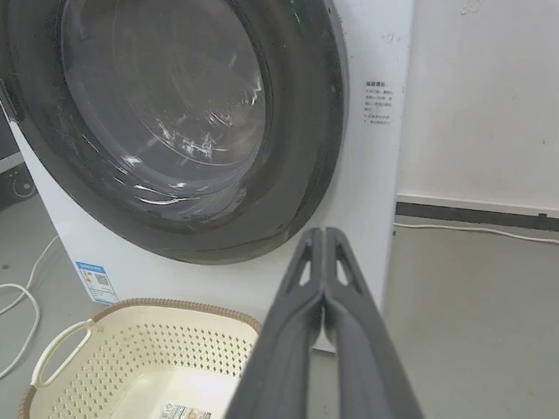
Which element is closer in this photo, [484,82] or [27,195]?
[484,82]

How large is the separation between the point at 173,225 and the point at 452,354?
54.3 cm

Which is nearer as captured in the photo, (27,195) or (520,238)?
(520,238)

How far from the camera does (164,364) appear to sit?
0.650m

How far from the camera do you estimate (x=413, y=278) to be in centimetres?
80.6

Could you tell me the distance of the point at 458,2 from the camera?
2.414 feet

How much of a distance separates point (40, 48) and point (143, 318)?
42.3 centimetres

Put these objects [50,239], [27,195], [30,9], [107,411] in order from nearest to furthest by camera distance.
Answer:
[30,9], [107,411], [50,239], [27,195]

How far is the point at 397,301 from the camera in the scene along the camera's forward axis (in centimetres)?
75.2

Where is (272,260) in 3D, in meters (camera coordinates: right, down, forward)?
(-0.010, 0.080, 0.551)

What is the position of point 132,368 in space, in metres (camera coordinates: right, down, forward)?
(-0.258, 0.282, 0.640)

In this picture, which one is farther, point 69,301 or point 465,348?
point 69,301

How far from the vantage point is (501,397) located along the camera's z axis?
54.3cm

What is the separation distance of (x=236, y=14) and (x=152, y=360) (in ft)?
1.897

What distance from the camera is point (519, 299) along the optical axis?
2.346 ft

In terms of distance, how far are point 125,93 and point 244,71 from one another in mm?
200

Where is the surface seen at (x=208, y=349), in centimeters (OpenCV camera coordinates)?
(-12.0, 24.1, 61.4)

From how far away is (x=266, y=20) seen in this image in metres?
0.345

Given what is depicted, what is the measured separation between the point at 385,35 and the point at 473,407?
575mm

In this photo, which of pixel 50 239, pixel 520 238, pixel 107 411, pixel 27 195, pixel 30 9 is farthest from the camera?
pixel 27 195

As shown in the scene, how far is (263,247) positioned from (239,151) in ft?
0.469

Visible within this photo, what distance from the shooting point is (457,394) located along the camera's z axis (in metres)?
0.559

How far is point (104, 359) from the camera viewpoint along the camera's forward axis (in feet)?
1.964
